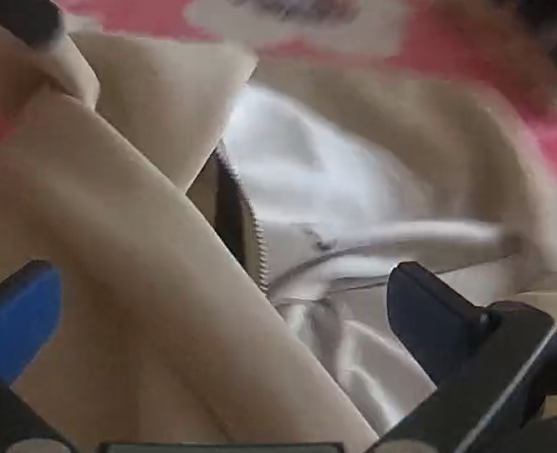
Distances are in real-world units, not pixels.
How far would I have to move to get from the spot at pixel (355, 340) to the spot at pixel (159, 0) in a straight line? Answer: 0.338m.
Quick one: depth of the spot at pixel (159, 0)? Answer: 0.480m.
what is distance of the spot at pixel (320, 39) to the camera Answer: 0.493m.
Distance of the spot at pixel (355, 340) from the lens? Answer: 0.274m.
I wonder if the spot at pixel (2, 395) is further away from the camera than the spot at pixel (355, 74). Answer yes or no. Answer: No.
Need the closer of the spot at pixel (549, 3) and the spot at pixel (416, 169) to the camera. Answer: The spot at pixel (416, 169).
